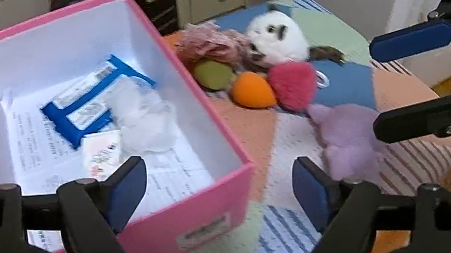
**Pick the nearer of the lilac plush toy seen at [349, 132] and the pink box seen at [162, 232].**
The pink box

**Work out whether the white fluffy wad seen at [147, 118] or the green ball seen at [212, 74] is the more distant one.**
The green ball

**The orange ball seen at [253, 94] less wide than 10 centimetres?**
Yes

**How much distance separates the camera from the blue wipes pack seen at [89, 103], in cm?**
41.0 centimetres

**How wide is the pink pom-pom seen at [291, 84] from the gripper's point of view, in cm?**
5.5 centimetres

